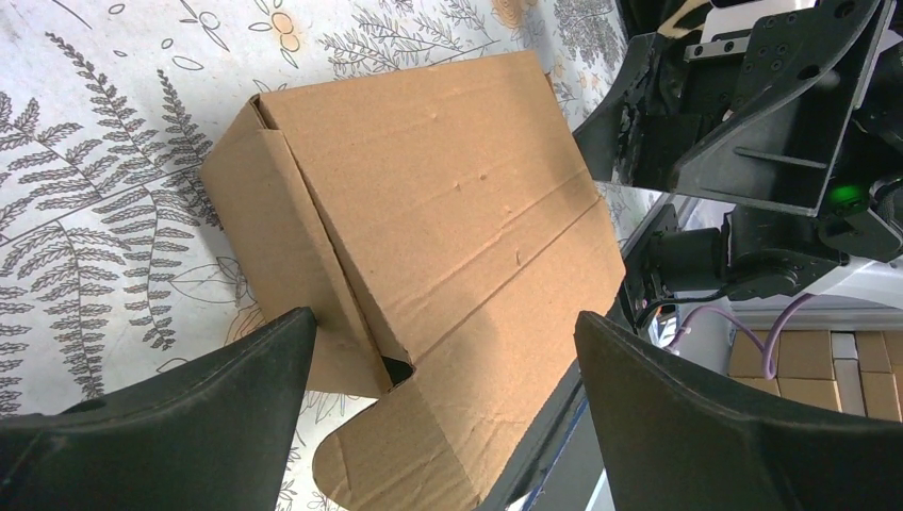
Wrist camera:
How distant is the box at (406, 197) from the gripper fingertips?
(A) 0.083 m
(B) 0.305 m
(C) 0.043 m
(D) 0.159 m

(C) 0.043 m

